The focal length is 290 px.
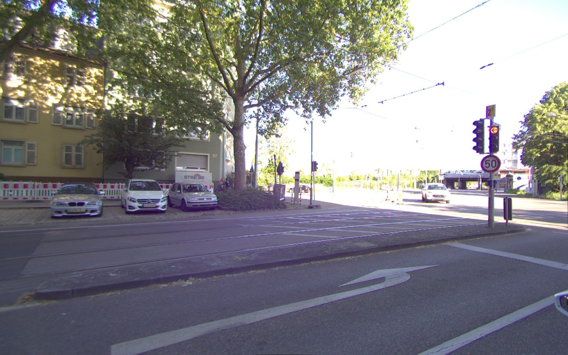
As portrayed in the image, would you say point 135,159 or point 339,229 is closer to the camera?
point 339,229

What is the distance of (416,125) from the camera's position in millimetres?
30183

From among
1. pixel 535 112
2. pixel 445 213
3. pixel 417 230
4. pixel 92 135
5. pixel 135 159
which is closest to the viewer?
pixel 417 230

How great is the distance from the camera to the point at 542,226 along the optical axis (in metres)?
10.3

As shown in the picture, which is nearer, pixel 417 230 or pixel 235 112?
pixel 417 230

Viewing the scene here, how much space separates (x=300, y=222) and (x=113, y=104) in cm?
2122

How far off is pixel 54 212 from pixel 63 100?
15052 mm

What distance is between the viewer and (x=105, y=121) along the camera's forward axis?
19.3 meters

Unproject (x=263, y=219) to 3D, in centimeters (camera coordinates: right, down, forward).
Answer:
(-84, 140, 1069)

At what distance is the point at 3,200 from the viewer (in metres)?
15.4

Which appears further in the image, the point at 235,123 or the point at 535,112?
the point at 535,112

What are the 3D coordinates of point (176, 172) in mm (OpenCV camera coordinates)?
(-9573, -559, 25430)

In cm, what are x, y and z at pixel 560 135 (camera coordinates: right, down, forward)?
(3730, -575, 3967)

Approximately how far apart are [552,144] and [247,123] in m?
42.6

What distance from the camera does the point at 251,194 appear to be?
1662 centimetres

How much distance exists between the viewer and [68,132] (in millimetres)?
22287

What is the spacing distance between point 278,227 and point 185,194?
7.84 m

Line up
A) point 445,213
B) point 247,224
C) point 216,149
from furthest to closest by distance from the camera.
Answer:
1. point 216,149
2. point 445,213
3. point 247,224

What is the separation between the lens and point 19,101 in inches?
821

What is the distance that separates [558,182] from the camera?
39964mm

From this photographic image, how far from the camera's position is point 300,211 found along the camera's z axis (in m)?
14.0

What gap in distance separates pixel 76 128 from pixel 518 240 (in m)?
27.4

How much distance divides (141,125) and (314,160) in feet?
44.2
